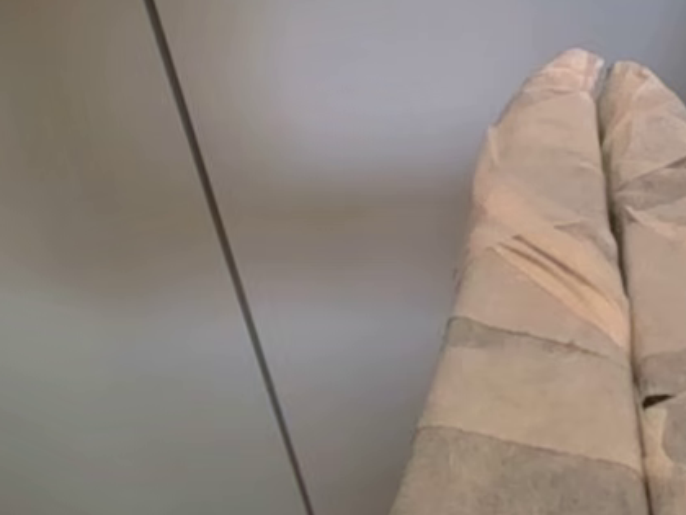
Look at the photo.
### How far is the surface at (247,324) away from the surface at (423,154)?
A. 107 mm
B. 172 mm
B.

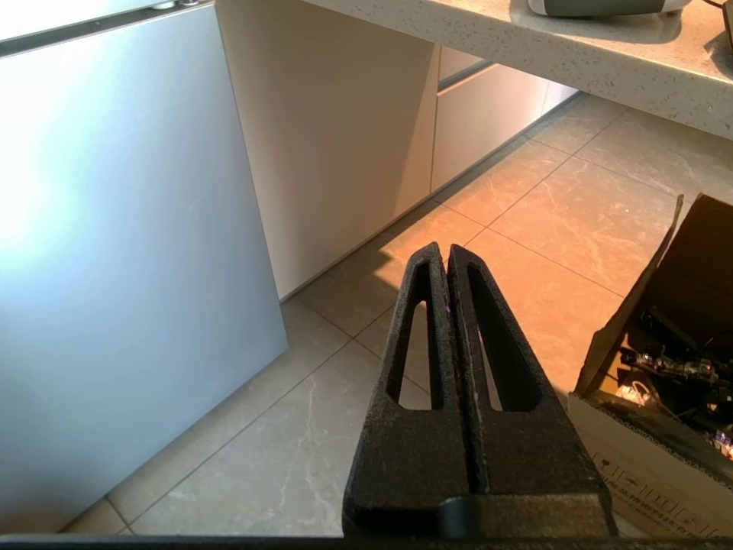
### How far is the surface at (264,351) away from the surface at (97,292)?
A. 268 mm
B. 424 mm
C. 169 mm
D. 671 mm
B.

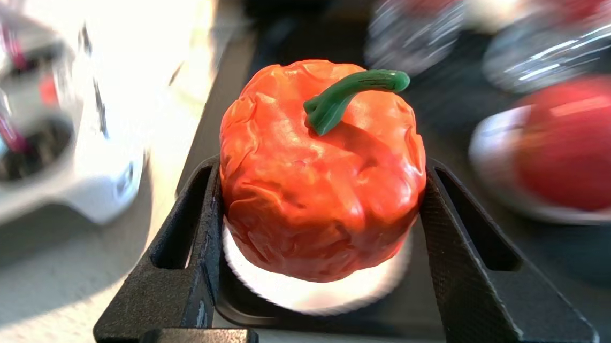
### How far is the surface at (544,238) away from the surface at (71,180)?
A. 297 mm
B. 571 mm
A.

